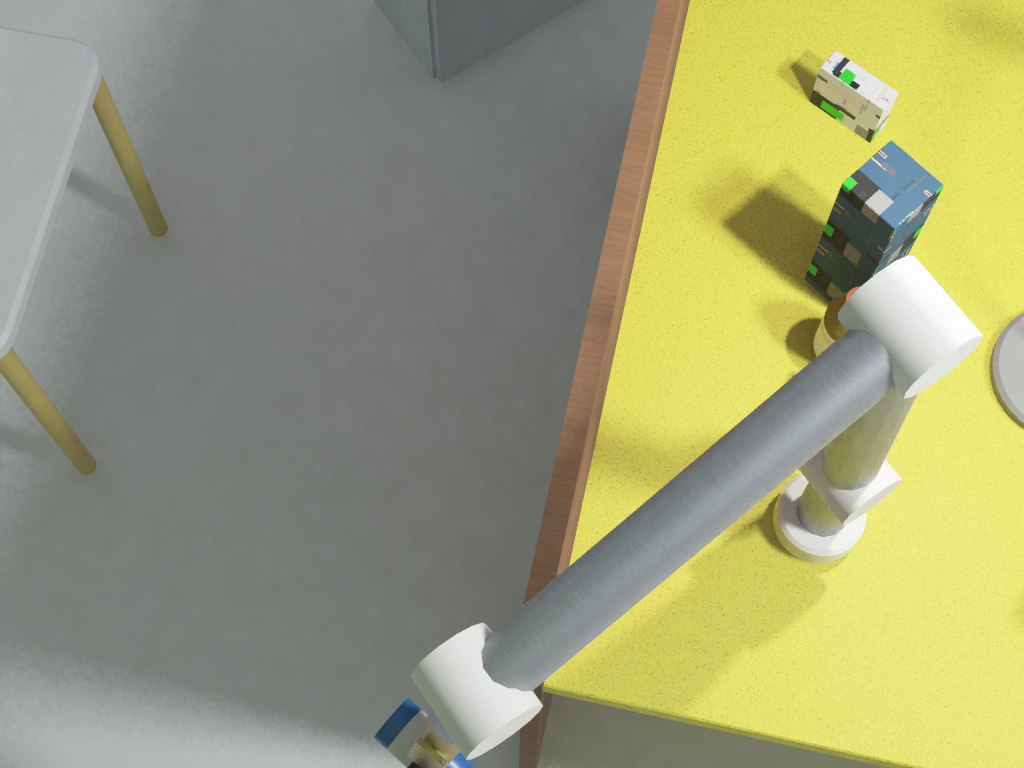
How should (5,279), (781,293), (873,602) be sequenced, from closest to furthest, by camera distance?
(873,602) < (781,293) < (5,279)

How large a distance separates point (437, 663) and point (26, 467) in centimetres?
131.0

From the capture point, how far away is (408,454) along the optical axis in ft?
7.57

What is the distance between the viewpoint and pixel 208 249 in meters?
2.42

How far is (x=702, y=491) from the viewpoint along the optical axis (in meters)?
1.12

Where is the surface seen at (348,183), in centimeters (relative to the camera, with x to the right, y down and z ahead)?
(-24.7, -30.3, 246.6)

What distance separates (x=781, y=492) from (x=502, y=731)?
0.55m

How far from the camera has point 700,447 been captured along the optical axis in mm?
1658

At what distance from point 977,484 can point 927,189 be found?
318 millimetres

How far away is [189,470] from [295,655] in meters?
0.31

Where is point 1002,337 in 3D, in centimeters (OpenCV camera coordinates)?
(50.7, -4.8, 168.5)

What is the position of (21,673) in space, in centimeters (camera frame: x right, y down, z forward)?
(-66.1, 39.0, 219.4)

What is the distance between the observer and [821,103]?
1.79 meters

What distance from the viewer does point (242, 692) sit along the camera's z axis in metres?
2.19

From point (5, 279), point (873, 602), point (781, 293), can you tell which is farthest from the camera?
point (5, 279)

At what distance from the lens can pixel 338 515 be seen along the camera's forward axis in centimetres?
227.5

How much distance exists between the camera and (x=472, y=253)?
242.3cm

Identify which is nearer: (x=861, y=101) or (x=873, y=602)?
(x=873, y=602)

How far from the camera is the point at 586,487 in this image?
1.64m

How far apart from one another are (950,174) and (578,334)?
0.73 metres

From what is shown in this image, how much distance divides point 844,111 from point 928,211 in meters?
0.25

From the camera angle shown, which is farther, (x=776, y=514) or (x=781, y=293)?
(x=781, y=293)

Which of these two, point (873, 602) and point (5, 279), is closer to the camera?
point (873, 602)
